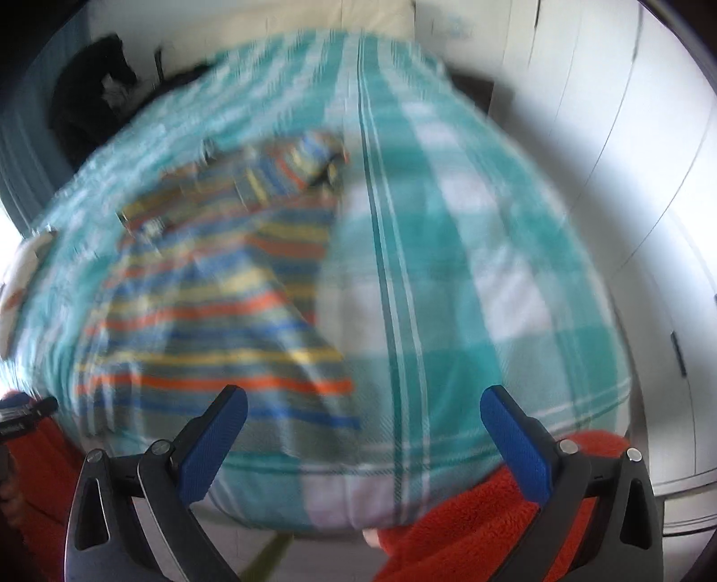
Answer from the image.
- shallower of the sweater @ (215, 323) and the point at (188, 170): the sweater @ (215, 323)
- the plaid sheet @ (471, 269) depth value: 27.0 cm
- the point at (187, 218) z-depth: 33.6 cm
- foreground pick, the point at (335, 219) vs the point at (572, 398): the point at (572, 398)
